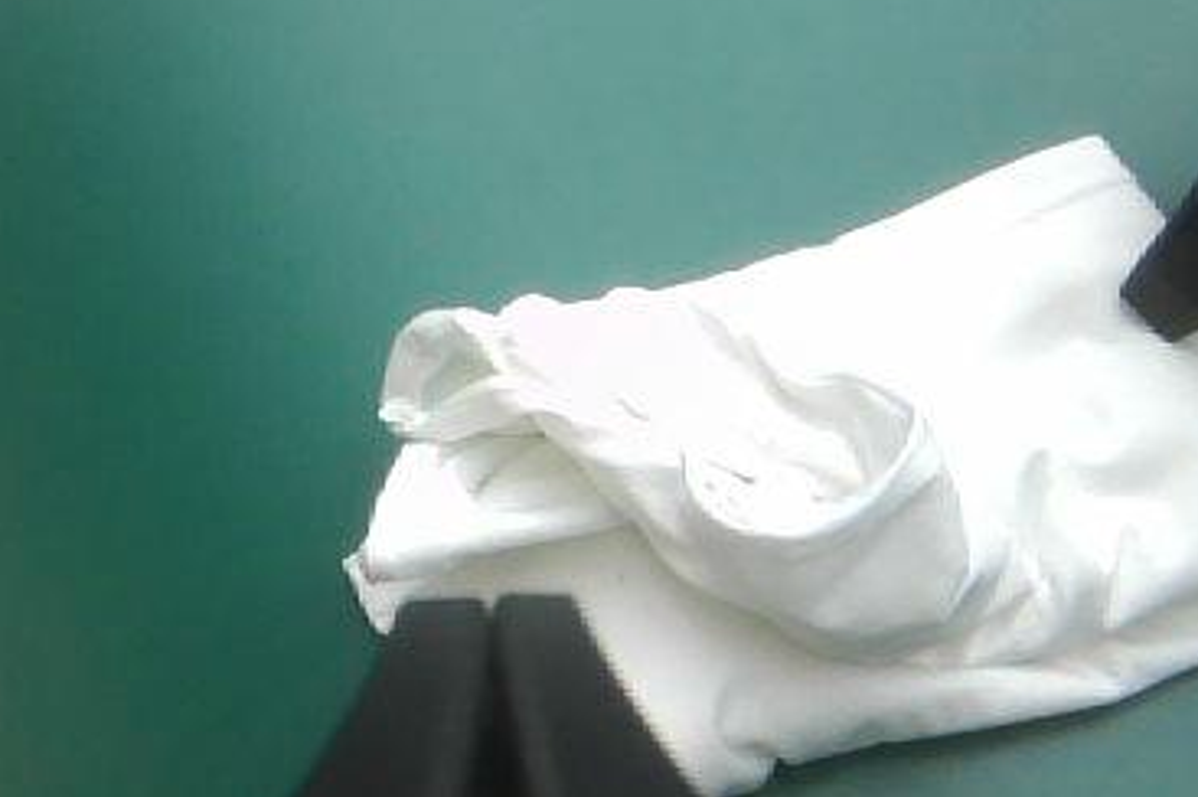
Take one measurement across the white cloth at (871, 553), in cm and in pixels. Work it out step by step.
Actual size ≈ 15.7 cm
Opposite edges: (792, 253), (919, 733)
Size in pixels = √((919 − 792)² + (733 − 253)²) = 497 px
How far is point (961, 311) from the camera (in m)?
0.514
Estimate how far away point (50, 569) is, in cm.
53.1
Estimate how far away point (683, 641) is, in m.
0.476
